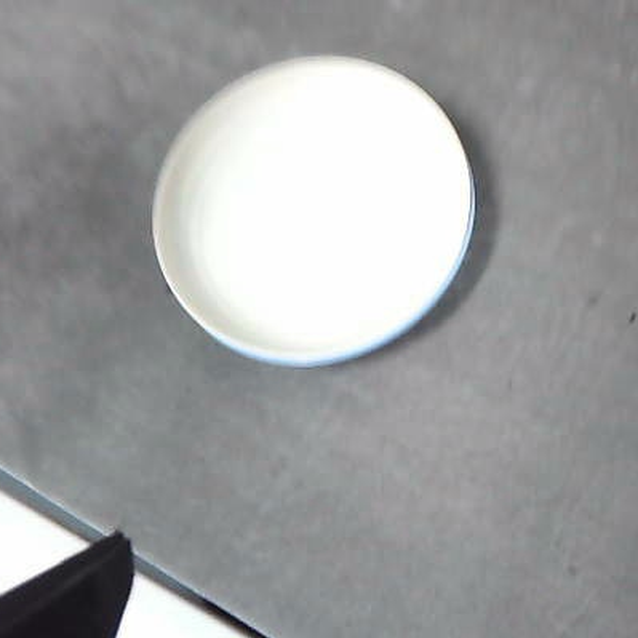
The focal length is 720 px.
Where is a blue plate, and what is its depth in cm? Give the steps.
Position in the image: (461, 240)
Edge pixels: (160, 268), (465, 154)
Size in pixels = √((465 - 160)² + (268 - 154)²) = 326 px
True size ≈ 20.5 cm
Distance = focal length × true size / size in pixels = 720 × 20.5 / 326 = 45.3 cm
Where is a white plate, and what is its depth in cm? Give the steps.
Position in the image: (312, 210)
Edge pixels: (167, 283), (459, 137)
Size in pixels = √((459 - 167)² + (283 - 137)²) = 326 px
True size ≈ 20.5 cm
Distance = focal length × true size / size in pixels = 720 × 20.5 / 326 = 45.3 cm
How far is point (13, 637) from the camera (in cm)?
9.1
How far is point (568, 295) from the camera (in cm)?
43.2
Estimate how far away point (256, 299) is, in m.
0.460
